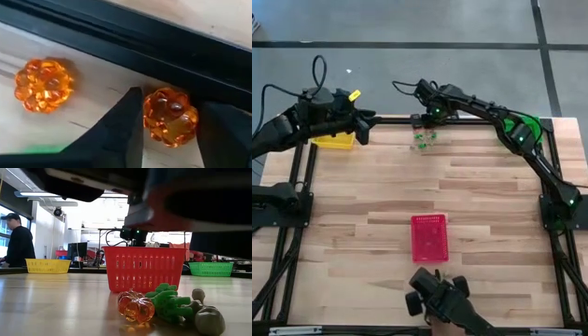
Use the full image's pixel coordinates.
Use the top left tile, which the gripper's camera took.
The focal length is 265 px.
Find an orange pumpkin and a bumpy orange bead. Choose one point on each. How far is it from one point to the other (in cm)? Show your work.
Orange pumpkin: at (170, 116), depth ≈ 9.9 cm
Bumpy orange bead: at (45, 84), depth ≈ 10.9 cm
Difference across the image ≈ 5.2 cm
Depth difference = 10.9 − 9.9 = 1.0 cm
Total distance = √(difference across the image² + depth difference²) = √(5.2² + 1.0²) = 5.3 cm
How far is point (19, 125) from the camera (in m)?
0.12
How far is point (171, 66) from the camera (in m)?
0.10
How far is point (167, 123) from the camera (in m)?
0.10
